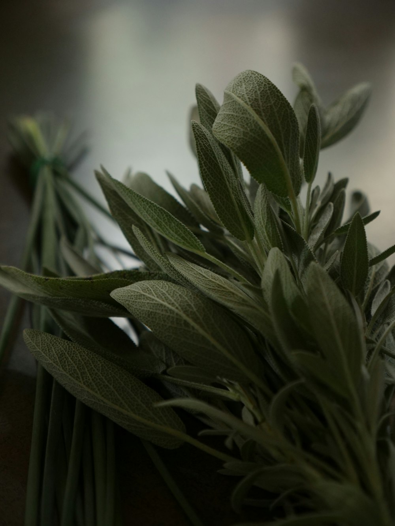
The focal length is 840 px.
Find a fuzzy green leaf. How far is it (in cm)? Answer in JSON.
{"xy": [106, 388], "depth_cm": 28.5}
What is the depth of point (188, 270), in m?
0.284
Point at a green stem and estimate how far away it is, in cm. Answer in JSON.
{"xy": [307, 212], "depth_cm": 30.1}
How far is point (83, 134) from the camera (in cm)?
52.0
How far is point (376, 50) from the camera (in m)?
0.556
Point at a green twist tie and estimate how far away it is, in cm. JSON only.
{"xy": [40, 165], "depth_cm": 46.9}
